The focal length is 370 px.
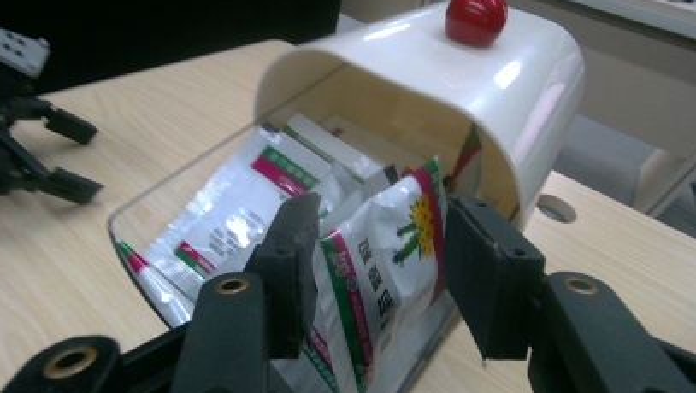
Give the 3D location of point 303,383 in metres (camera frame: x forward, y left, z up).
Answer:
(0.109, 0.013, -0.055)

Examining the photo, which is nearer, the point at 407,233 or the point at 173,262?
the point at 407,233

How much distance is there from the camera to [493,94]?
131 millimetres

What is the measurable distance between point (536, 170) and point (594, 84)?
1506 mm

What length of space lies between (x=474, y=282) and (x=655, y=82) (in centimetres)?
157.4

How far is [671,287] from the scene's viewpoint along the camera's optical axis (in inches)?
14.52

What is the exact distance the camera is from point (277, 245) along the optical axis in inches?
2.98

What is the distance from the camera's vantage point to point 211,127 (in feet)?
1.465

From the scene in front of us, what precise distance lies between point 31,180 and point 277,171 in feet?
0.799

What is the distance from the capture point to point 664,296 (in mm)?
359

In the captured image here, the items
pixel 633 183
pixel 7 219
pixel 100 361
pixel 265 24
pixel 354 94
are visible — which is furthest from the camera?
pixel 633 183

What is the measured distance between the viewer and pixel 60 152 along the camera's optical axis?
0.373m

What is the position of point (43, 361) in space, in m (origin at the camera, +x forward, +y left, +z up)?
(0.052, 0.043, -0.023)

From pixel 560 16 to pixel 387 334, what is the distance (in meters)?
1.534

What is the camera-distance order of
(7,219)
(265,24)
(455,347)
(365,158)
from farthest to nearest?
(265,24), (7,219), (455,347), (365,158)

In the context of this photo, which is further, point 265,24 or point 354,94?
point 265,24

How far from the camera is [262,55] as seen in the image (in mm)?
616

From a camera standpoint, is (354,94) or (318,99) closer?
(318,99)

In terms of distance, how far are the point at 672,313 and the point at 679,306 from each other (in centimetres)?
1.5

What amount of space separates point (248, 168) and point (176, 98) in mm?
373

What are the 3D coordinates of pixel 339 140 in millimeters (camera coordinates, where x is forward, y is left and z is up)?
(191, 4, 29)

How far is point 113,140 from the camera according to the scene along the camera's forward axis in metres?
0.399

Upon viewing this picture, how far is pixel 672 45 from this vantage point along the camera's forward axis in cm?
116.5
